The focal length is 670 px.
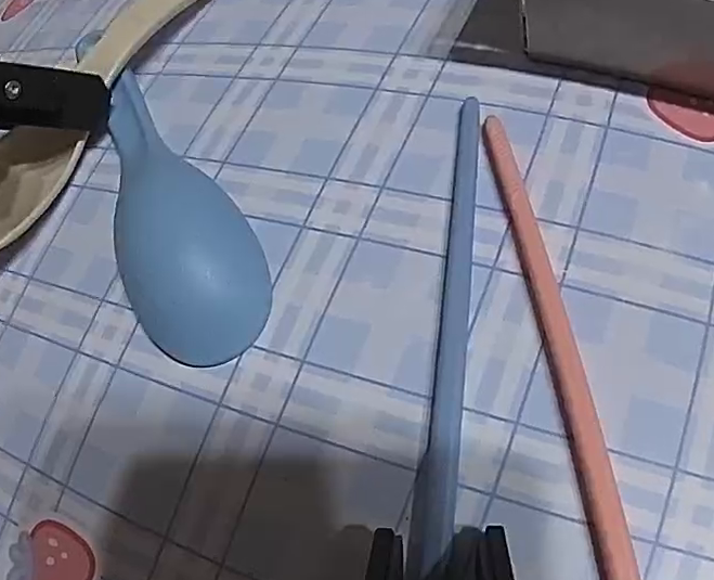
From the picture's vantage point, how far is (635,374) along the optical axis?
0.134 m

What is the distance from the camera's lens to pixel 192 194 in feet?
0.563

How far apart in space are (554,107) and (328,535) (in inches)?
4.96

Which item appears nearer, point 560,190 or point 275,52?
point 560,190

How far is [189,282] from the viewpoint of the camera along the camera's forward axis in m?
0.161

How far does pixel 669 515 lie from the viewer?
0.118 meters

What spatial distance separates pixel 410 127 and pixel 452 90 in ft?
0.058

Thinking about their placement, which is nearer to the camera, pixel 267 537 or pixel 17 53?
pixel 267 537

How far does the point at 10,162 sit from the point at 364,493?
0.582ft

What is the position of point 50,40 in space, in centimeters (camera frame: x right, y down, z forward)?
(-14.3, -11.8, 27.0)

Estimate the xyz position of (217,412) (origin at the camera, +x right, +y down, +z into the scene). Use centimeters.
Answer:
(-3.4, 2.9, 15.7)

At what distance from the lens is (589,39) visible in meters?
0.166

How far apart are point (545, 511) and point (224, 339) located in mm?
85

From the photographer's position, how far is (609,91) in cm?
17.4

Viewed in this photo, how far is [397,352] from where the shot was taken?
152 millimetres

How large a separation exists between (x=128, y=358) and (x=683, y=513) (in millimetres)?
141

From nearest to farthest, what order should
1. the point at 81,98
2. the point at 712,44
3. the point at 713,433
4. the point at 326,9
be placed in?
1. the point at 713,433
2. the point at 712,44
3. the point at 81,98
4. the point at 326,9

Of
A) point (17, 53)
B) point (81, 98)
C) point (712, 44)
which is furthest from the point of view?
point (17, 53)

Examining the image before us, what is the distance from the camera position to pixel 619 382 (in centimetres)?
13.5

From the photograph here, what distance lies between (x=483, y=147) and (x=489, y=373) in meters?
0.064

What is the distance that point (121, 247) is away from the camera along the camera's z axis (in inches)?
6.85

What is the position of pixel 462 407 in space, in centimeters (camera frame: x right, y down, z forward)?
(2.3, 2.5, 14.1)

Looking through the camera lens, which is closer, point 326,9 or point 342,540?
point 342,540
